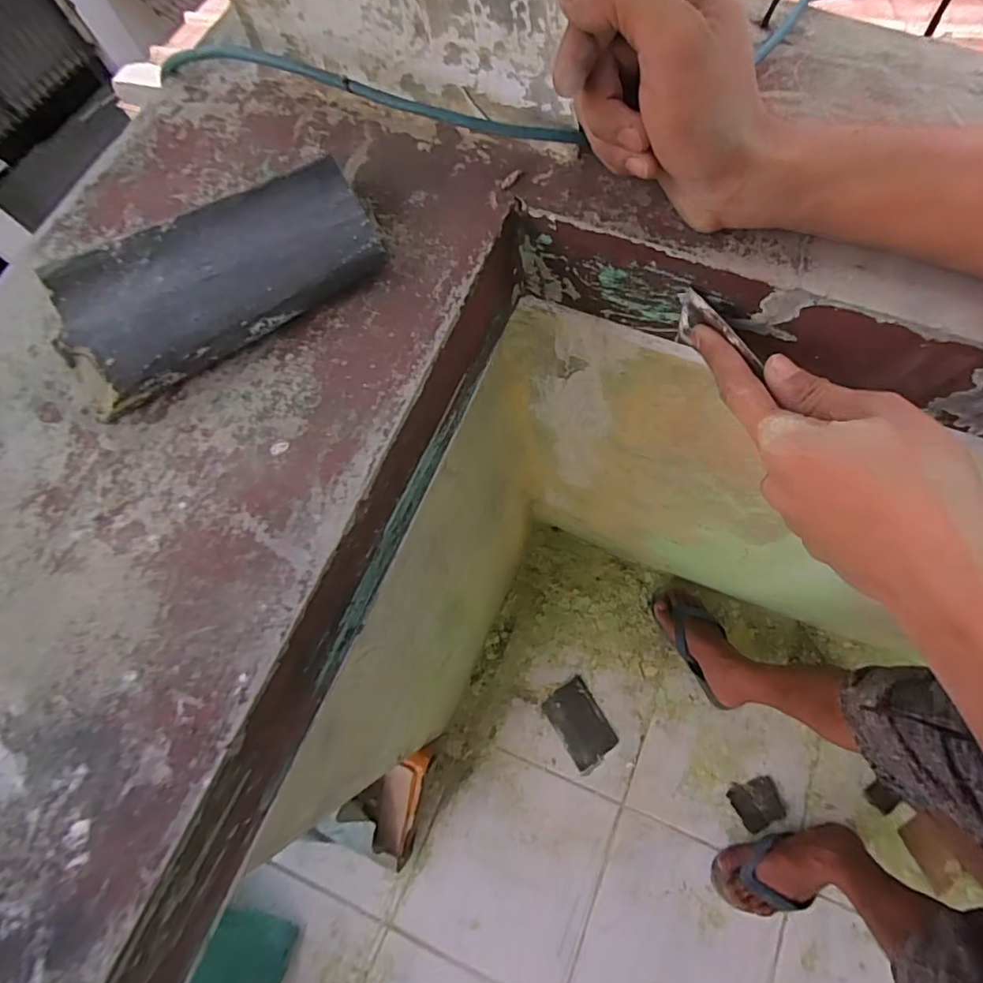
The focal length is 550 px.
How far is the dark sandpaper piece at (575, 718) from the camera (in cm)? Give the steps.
Opposite edges: (557, 687), (602, 760)
Physical size: about 16.2 cm
Size in the image = sqrt((602 - 557)^2 + (760 - 687)^2) = 86 px
Depth = focal length * physical size / size in the image = 550 * 16.2 / 86 = 103.6 cm
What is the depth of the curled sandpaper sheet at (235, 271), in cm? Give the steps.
Opposite edges: (61, 352), (363, 203)
Physical size: about 15.6 cm
Size in the image = sqrt((363 - 61)^2 + (352 - 203)^2) = 337 px
Depth = focal length * physical size / size in the image = 550 * 15.6 / 337 = 25.5 cm
